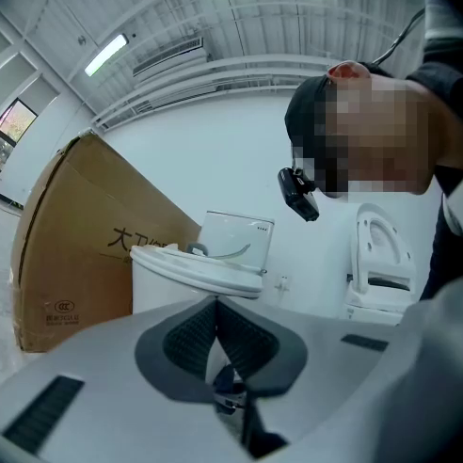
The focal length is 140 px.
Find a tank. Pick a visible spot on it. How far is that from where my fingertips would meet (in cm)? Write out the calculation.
Where the fingertips would meet: at (223, 291), depth ≈ 11.0 cm
Tank: at (226, 233), depth ≈ 67.9 cm
Forward = object depth - fingertip depth = 67.9 - 11.0 = 56.9 cm
Right of the fingertips ≈ 5.2 cm
Down from the fingertips ≈ -1.6 cm
Distance = √(forward² + right² + down²) = √(56.9² + 5.2² + (-1.6)²) = 57.2 cm
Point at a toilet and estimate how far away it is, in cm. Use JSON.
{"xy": [167, 276], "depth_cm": 21.0}
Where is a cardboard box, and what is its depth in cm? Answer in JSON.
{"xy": [90, 207], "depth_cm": 31.3}
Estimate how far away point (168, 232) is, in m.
0.643
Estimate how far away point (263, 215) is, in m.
0.875
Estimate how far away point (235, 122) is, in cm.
126.6
